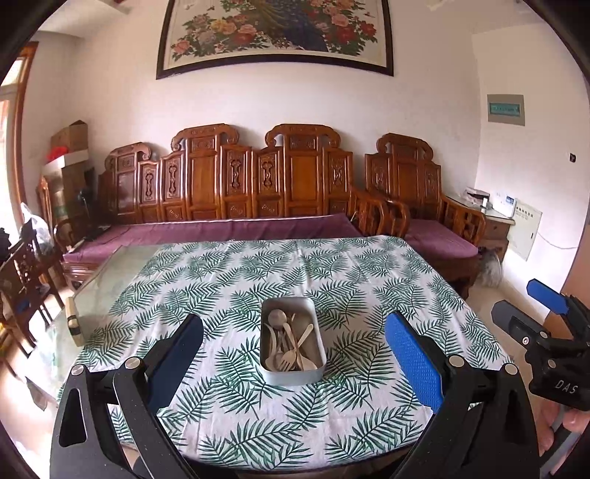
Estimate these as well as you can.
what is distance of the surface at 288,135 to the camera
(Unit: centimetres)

about 141.8cm

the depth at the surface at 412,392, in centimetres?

about 34.3cm

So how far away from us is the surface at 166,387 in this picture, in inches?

about 2.7in

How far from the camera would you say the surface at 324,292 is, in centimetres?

about 64.7cm

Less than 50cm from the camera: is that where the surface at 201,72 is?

no

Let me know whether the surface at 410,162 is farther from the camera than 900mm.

yes

